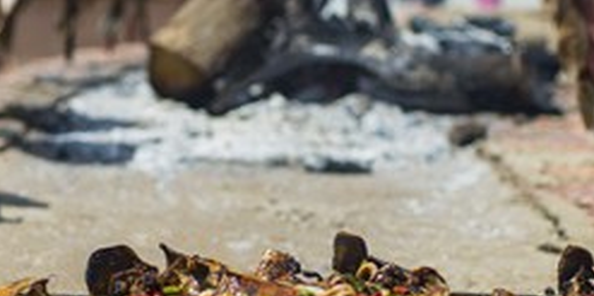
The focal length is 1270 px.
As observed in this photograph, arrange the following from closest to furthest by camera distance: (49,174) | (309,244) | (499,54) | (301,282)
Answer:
(301,282), (309,244), (49,174), (499,54)

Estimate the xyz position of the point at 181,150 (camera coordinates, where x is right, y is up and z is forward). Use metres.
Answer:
(-0.62, -0.01, 6.86)

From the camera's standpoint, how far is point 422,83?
7.94 meters

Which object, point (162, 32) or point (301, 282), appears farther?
point (162, 32)

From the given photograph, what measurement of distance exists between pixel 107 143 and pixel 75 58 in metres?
3.22

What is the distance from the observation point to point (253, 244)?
5.12 m

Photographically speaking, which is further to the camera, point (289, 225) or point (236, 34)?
point (236, 34)

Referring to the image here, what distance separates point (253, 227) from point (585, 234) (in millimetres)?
1350

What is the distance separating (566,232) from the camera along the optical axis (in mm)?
5145

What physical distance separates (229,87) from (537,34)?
8.98 ft

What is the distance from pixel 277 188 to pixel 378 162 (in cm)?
79

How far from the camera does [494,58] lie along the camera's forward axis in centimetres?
784

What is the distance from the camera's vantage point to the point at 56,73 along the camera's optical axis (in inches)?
363

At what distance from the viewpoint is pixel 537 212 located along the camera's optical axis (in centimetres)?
553

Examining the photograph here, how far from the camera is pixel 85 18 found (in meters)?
12.3

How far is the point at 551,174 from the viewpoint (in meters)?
6.14

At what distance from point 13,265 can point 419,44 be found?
411 cm

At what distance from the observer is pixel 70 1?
9208 mm

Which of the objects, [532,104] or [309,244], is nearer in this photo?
[309,244]

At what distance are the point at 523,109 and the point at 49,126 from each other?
2886 millimetres

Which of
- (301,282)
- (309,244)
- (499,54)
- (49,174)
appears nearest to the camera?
(301,282)

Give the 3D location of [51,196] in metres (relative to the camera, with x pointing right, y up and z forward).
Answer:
(-1.13, -0.22, 5.79)

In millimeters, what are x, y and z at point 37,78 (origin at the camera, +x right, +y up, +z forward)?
(-1846, 497, 8967)
